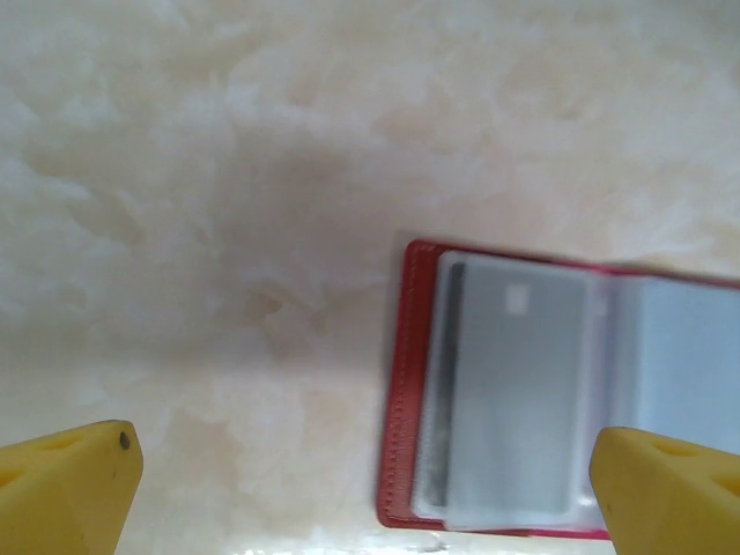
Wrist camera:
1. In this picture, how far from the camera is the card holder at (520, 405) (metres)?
about 0.173 metres
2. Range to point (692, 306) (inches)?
about 7.3 inches
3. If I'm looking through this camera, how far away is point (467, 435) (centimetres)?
about 17.0 centimetres
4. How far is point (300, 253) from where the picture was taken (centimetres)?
about 17.1 centimetres
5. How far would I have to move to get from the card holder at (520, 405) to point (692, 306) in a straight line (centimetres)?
about 8.4 centimetres
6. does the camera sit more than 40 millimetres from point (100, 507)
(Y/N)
Y
